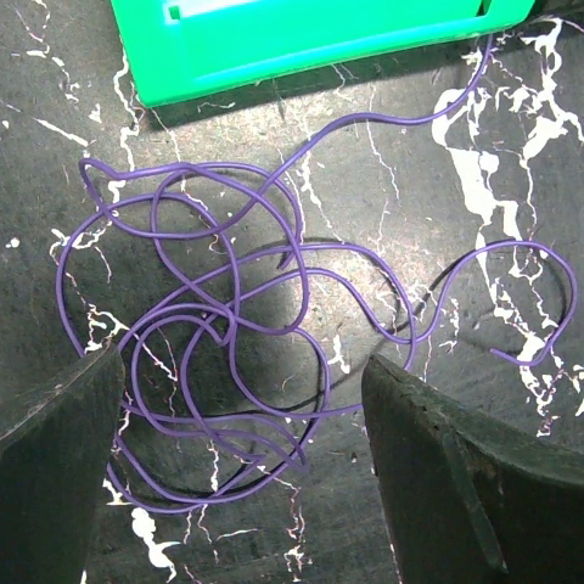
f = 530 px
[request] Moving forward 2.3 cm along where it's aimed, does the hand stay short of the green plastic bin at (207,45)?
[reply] yes
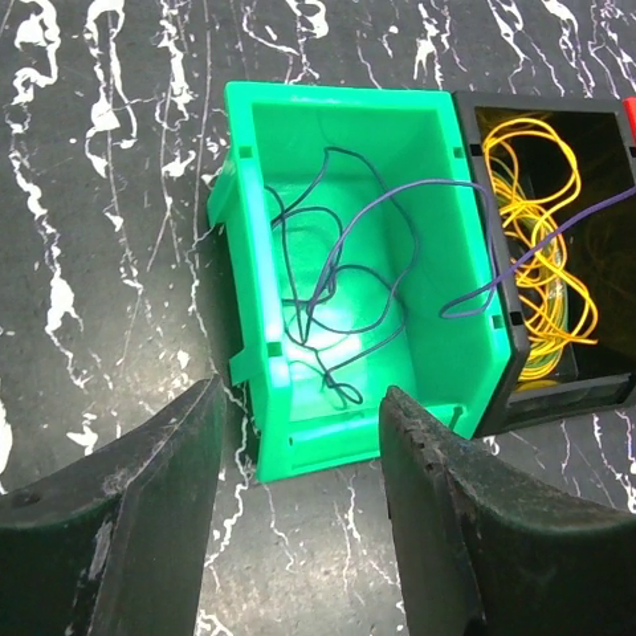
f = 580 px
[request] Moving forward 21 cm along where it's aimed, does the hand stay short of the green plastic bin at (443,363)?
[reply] no
